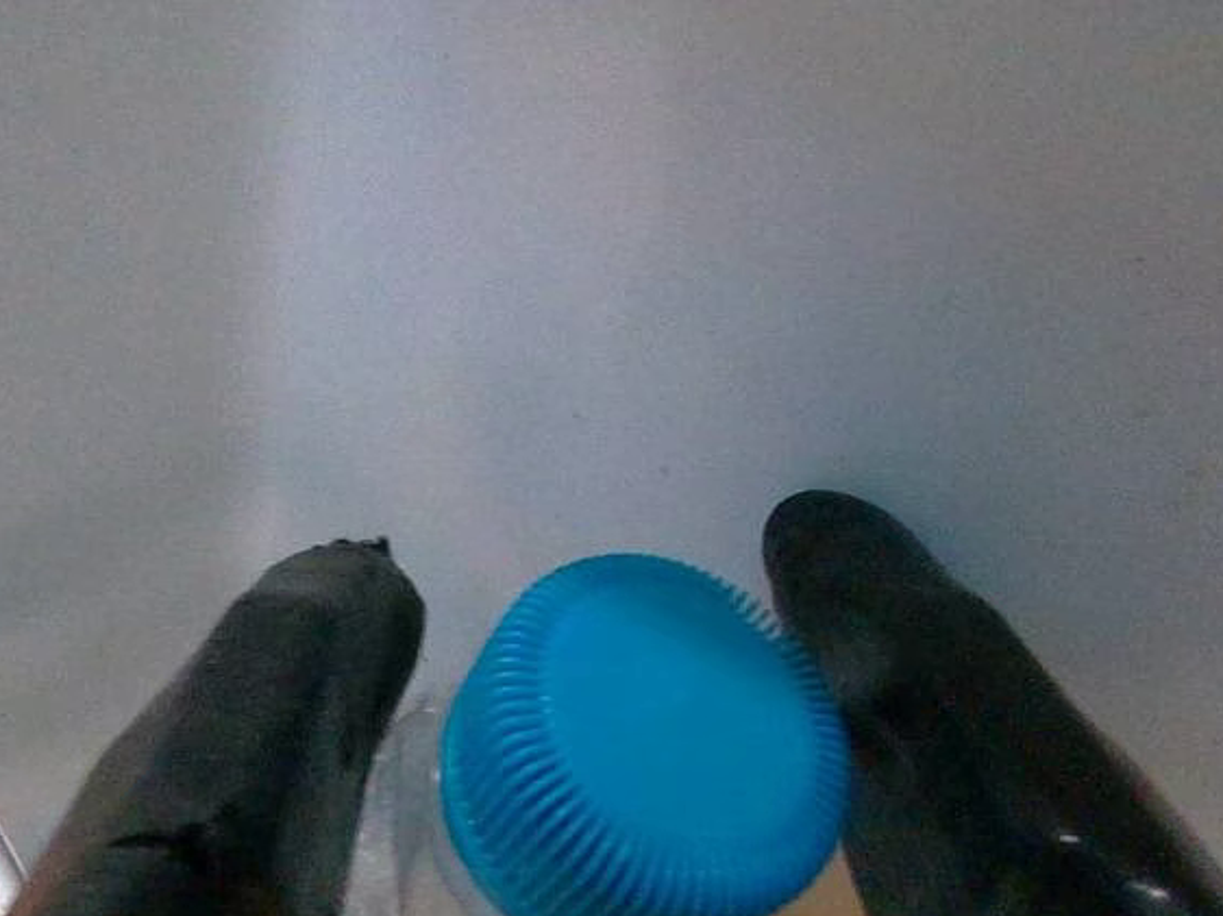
> Is the blue cap located at (643, 751)'s width bigger than 3 inches?
no
> How far back from the lens is the blue cap located at (643, 751)?
2.8 inches
